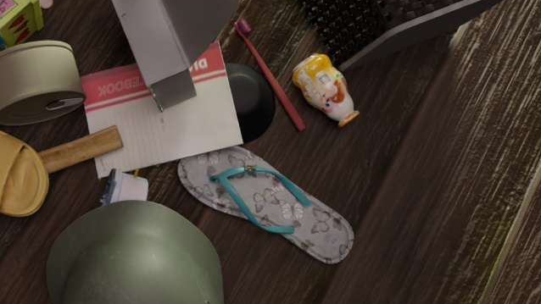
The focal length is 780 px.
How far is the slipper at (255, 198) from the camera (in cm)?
108.3
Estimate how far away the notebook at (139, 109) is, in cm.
109.2
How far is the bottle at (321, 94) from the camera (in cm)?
112.3
